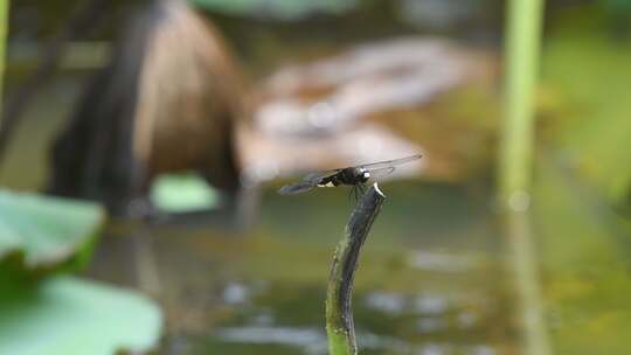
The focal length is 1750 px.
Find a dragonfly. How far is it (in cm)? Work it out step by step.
Location: (347, 176)
Edges: (278, 192), (421, 157)
Apparent span = sqrt((421 - 278)^2 + (192 - 157)^2) = 147 px
Real span ≈ 5.5 cm
Distance from the camera = focal length * real span / apparent span = 1750 * 5.5 / 147 = 65.5 cm
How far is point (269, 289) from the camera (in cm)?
96.8
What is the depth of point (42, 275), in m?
0.894
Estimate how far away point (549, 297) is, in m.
0.940
